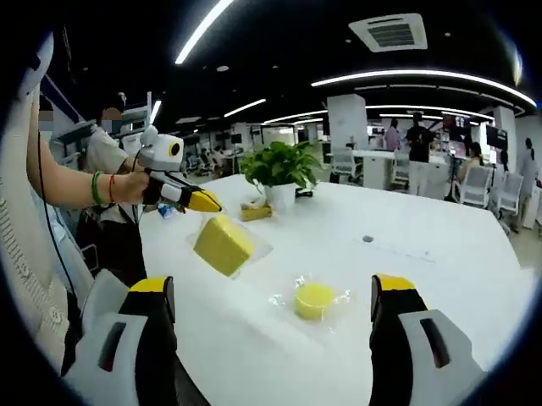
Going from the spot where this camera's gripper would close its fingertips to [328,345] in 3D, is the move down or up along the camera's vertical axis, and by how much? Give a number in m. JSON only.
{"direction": "down", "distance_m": 0.200}

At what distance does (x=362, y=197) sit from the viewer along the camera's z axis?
2.916ft

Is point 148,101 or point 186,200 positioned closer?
point 186,200

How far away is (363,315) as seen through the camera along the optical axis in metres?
0.268

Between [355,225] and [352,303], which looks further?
[355,225]

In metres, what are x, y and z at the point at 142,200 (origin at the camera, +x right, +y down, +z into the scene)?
(-0.250, 0.000, 0.280)

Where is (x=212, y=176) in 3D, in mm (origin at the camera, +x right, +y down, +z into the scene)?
(-1923, -759, 5460)

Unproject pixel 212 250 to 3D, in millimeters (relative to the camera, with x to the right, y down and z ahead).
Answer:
(-97, 82, 268)

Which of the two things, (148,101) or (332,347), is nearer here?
(332,347)

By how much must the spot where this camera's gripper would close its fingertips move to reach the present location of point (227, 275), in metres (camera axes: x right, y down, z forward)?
(-0.085, 0.067, 0.139)

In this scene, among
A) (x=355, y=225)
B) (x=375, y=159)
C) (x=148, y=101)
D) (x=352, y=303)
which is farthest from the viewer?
(x=375, y=159)

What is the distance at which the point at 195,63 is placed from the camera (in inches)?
89.93

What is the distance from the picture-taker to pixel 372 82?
3.675 meters

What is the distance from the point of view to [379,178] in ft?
8.906

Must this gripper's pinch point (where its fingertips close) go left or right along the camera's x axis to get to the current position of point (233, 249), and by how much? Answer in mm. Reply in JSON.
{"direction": "left", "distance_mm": 71}

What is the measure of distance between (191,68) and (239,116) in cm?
310.8

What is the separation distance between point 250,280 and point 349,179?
10.860 feet

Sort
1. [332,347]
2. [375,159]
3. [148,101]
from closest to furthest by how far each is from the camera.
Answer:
[332,347], [148,101], [375,159]

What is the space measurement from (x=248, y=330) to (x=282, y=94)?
5.560m

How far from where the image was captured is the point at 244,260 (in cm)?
26.0

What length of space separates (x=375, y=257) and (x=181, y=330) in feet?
1.715

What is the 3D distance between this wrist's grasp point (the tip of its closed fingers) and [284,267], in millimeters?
358

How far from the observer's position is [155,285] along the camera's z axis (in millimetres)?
82

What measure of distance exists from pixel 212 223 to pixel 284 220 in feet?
1.661

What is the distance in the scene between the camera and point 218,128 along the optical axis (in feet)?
18.335

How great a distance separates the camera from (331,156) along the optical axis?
3467 mm

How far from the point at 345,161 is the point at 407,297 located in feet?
11.545
